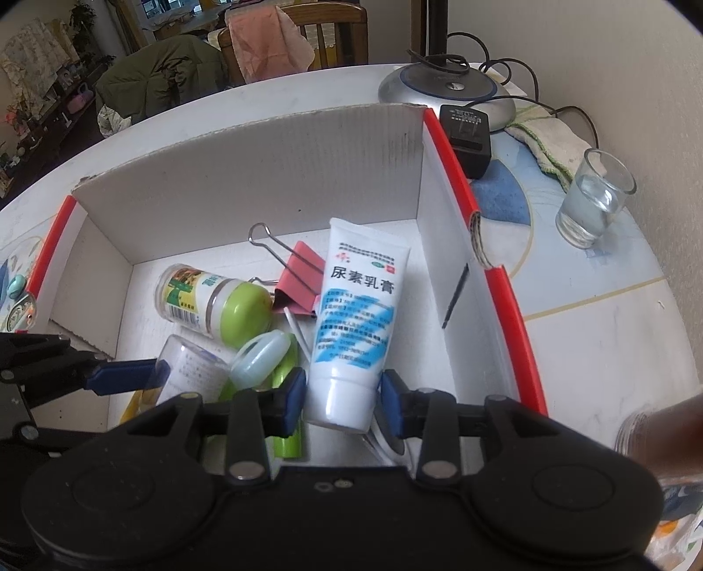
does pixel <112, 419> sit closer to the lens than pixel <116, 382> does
Nope.
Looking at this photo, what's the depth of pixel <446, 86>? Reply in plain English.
Looks like 320mm.
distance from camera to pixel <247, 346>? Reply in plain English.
About 193mm.
